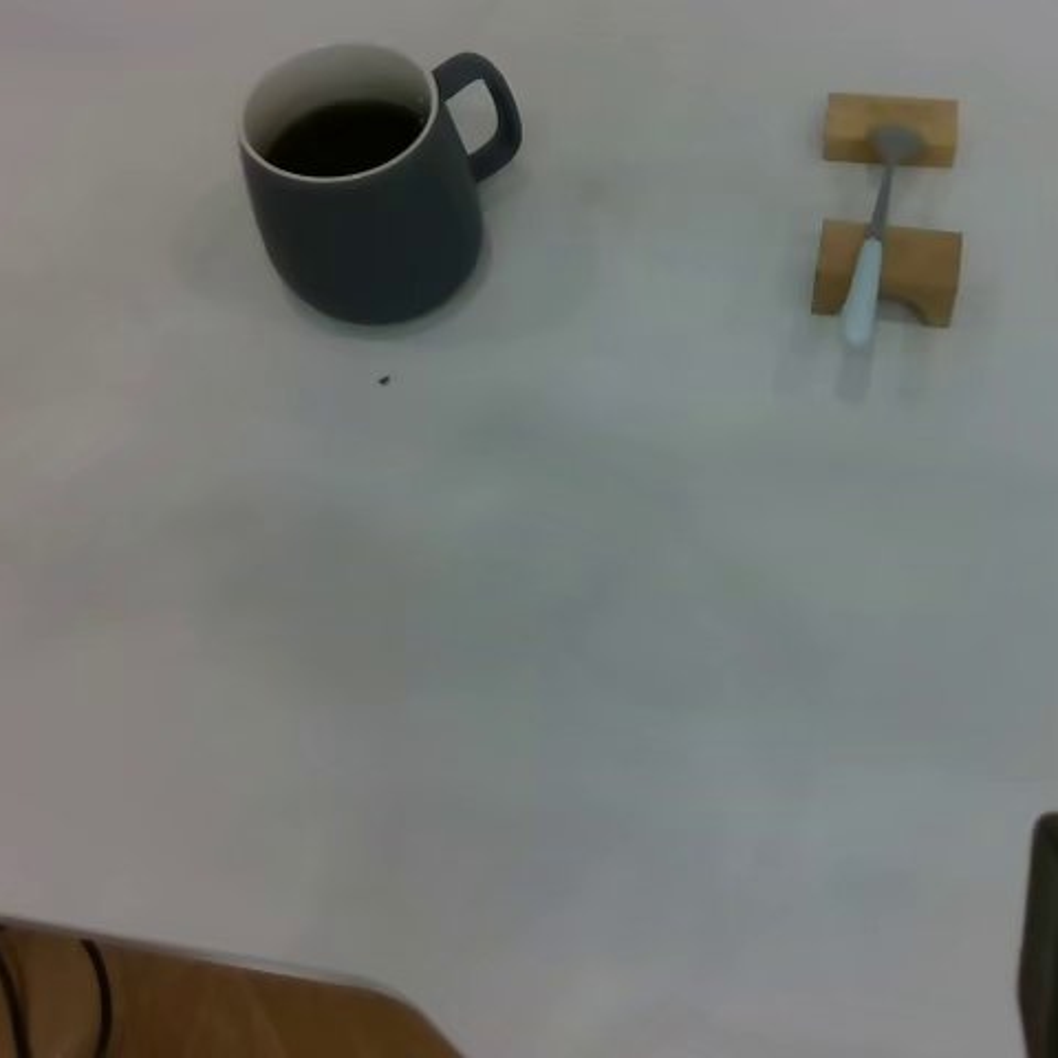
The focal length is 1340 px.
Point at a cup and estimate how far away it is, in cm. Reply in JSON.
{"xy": [369, 232], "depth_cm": 54.1}
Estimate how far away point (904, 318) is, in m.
0.594
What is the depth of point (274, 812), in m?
0.484
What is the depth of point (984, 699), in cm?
50.3
